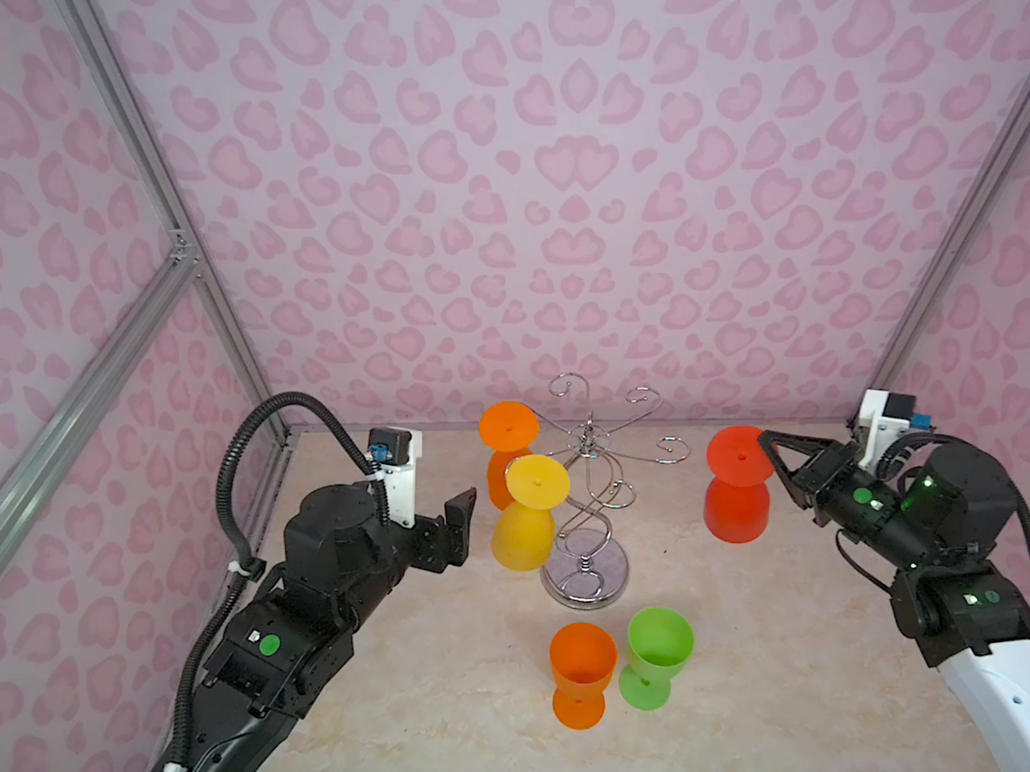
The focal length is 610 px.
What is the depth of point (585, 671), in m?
0.801
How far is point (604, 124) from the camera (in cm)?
84.4
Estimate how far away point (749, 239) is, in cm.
97.1
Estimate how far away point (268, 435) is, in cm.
125.5
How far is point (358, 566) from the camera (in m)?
0.484
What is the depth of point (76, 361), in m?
0.745
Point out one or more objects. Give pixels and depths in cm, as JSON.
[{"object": "green plastic wine glass", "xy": [662, 640], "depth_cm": 82.4}, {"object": "chrome wire wine glass rack", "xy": [586, 565], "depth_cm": 99.5}]
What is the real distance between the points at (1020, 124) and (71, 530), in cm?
132.5
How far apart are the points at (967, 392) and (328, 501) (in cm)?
100.4
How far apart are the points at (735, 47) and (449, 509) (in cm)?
70.5
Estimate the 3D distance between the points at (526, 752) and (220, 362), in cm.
82.3
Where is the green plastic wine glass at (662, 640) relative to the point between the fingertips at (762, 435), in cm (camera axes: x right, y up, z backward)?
-7.7, -26.7, -15.9
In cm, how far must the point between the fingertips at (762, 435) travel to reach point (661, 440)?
12.2
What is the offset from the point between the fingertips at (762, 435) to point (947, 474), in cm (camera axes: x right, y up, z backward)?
8.3, -4.3, 17.8
